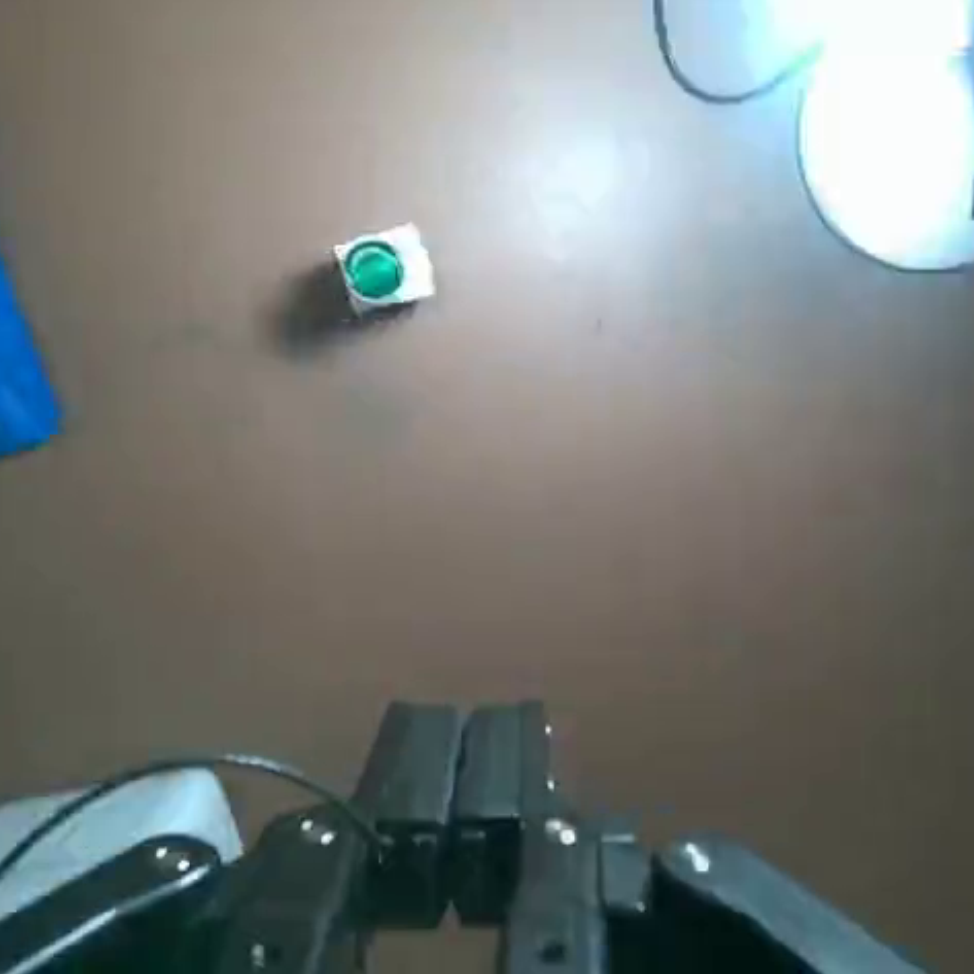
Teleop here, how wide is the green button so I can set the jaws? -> Somewhere near 2.3 centimetres.
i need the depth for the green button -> Depth: 32.2 centimetres.
